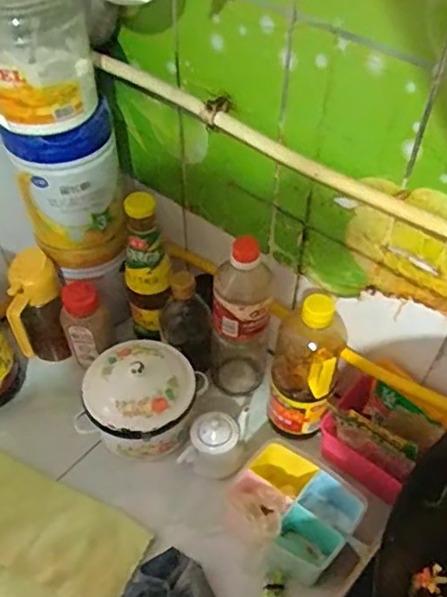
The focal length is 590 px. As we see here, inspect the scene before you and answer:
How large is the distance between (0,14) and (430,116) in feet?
1.457

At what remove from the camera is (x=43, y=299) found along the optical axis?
2.702 ft

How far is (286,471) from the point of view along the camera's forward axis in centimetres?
74.6

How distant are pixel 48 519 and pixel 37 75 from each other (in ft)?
1.730

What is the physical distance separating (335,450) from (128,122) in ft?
1.737

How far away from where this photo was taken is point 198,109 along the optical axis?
27.34 inches

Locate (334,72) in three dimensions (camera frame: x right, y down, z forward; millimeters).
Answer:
(104, -209, 578)

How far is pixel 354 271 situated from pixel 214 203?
230 millimetres

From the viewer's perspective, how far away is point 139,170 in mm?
850

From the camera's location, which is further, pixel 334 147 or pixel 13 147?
pixel 13 147

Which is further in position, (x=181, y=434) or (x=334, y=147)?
(x=181, y=434)

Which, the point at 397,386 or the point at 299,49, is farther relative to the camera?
the point at 397,386

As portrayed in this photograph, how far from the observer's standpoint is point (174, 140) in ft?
2.668

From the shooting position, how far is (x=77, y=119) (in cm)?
71.0

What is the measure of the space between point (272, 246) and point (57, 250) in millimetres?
294

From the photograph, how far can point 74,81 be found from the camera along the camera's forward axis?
67.4cm

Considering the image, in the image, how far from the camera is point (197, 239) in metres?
0.967

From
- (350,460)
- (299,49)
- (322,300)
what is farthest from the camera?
(350,460)

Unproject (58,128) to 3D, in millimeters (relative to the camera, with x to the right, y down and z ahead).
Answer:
(-190, -193, 701)

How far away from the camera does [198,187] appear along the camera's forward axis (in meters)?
0.797

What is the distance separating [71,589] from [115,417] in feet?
0.703

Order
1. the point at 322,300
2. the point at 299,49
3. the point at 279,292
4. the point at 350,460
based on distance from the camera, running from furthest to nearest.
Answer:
the point at 279,292 → the point at 350,460 → the point at 322,300 → the point at 299,49

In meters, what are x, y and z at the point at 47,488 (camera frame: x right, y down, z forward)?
(-0.232, 0.250, 0.744)
